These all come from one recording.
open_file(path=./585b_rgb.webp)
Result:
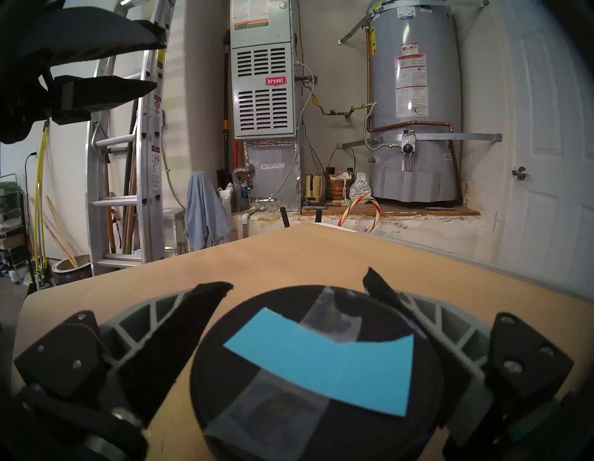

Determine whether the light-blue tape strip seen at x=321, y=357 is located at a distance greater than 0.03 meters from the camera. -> Yes.
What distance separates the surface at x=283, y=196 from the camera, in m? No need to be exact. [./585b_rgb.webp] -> It's roughly 1.52 meters from the lens.
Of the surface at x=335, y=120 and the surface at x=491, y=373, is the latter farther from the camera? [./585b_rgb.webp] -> No.
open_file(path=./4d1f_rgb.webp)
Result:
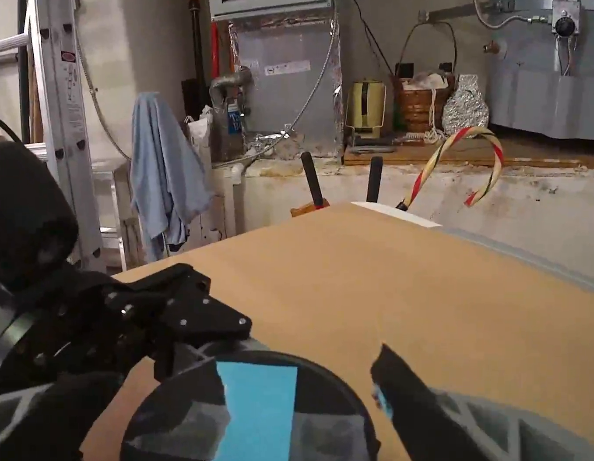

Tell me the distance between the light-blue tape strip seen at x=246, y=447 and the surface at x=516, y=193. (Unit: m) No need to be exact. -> About 1.36 meters.
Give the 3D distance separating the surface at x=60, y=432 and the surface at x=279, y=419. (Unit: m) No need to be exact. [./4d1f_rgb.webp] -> Somewhere around 0.06 meters.
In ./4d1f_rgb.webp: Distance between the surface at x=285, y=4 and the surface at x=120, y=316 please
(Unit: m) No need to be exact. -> I get 1.27 meters.
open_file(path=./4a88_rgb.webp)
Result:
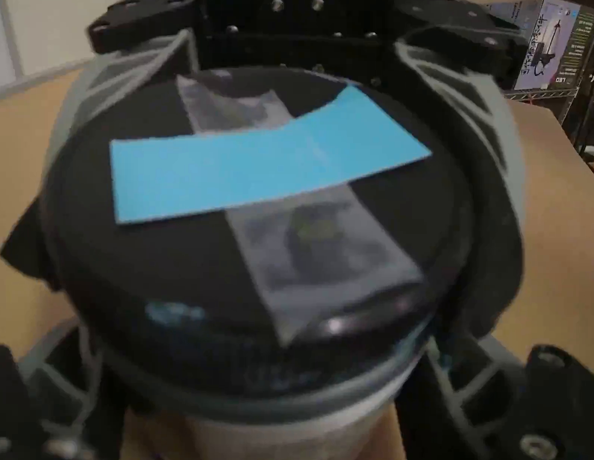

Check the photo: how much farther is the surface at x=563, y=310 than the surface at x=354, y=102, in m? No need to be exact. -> Just about 0.07 meters.
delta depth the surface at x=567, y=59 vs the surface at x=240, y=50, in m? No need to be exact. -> Around 0.93 meters deeper.
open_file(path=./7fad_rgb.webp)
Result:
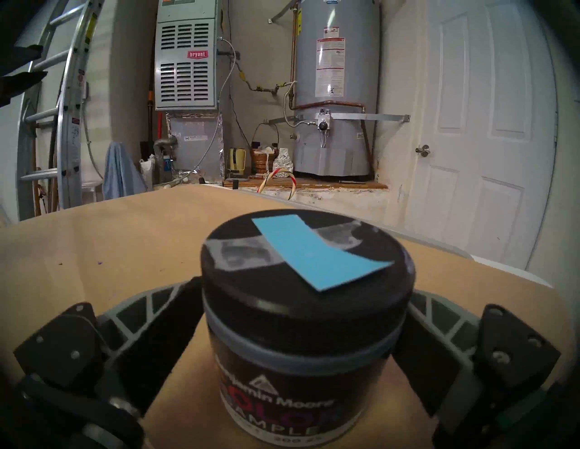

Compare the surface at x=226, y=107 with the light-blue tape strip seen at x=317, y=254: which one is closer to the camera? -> That's the light-blue tape strip seen at x=317, y=254.
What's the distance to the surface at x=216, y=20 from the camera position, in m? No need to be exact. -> I'd estimate 1.05 meters.
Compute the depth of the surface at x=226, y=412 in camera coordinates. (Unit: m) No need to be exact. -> It's roughly 0.09 meters from the lens.
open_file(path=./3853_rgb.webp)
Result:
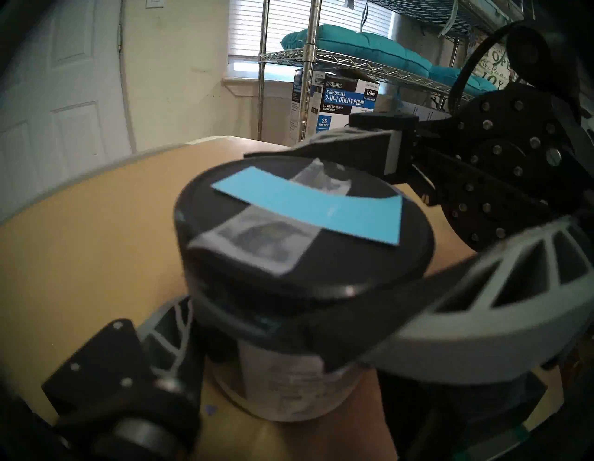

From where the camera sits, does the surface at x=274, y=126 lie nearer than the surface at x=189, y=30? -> No.
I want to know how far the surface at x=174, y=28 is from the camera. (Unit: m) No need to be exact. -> Somewhere near 0.68 meters.
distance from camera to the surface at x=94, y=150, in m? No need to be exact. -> The camera is 0.82 meters from the surface at x=94, y=150.
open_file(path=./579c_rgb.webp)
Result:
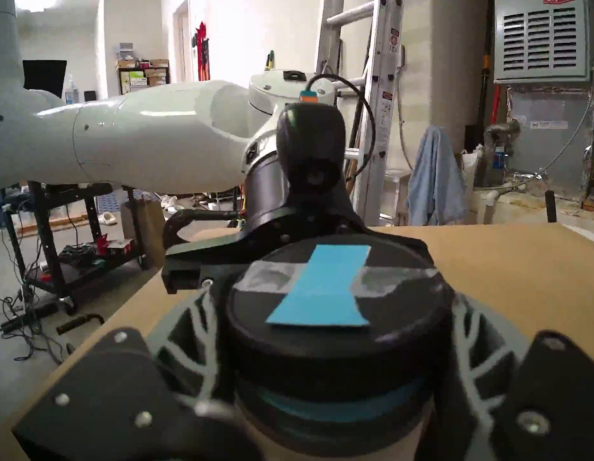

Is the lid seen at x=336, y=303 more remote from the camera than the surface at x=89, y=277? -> No.
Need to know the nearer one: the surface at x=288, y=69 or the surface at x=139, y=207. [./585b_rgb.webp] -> It's the surface at x=139, y=207.
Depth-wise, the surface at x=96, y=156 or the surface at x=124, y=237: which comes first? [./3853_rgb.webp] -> It's the surface at x=124, y=237.
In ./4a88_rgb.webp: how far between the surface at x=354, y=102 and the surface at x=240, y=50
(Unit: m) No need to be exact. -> That's roughly 0.07 meters.
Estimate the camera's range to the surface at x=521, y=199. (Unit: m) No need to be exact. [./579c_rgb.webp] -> It's 1.11 meters away.
